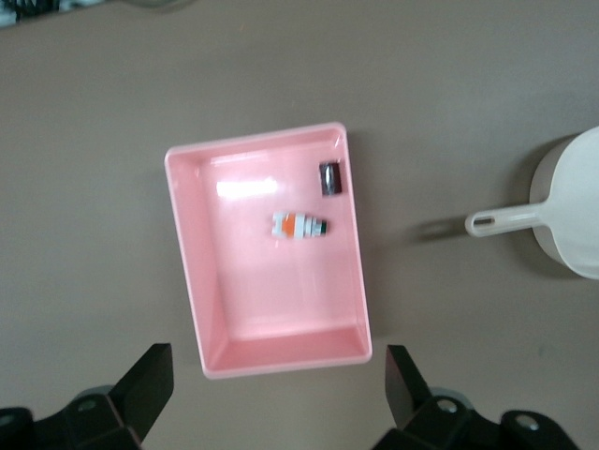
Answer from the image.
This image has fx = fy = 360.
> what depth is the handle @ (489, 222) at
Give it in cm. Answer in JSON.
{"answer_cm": 56.8}
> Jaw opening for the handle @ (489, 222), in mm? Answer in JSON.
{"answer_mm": 37}
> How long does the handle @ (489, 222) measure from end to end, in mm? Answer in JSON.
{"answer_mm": 108}
